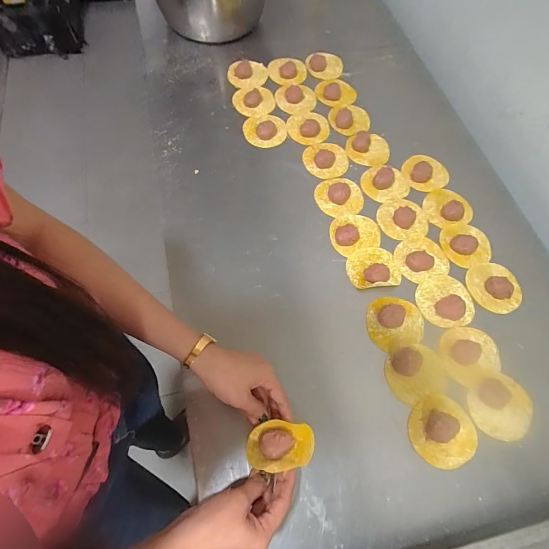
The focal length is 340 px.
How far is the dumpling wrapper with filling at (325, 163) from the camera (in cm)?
62.6
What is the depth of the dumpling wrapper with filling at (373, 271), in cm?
52.7
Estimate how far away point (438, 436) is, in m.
0.421
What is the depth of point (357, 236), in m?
0.542
